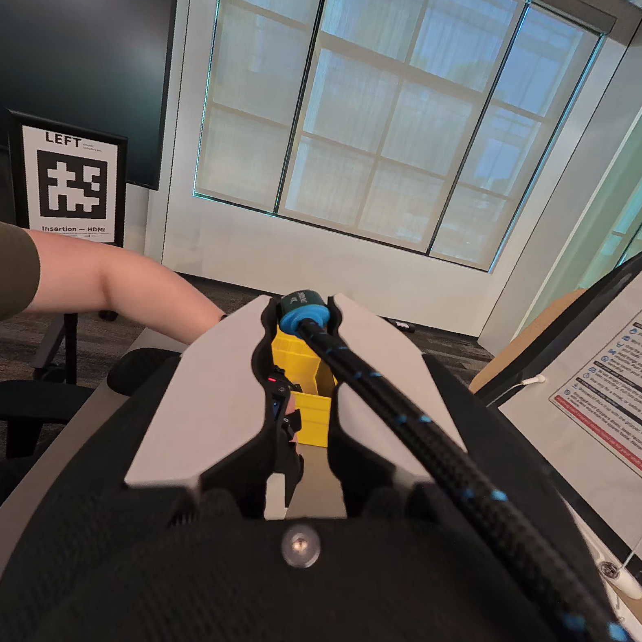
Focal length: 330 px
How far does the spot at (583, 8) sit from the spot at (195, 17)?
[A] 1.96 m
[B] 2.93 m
B
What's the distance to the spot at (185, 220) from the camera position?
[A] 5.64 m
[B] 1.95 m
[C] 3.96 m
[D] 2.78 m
D
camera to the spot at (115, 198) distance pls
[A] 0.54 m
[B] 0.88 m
B
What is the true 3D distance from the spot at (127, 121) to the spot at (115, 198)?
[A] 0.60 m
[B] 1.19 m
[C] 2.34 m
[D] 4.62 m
A
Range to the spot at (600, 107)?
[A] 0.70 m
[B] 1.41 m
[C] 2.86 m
C
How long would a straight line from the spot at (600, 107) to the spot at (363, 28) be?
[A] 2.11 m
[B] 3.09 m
A
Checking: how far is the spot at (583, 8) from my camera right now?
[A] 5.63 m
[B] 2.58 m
B
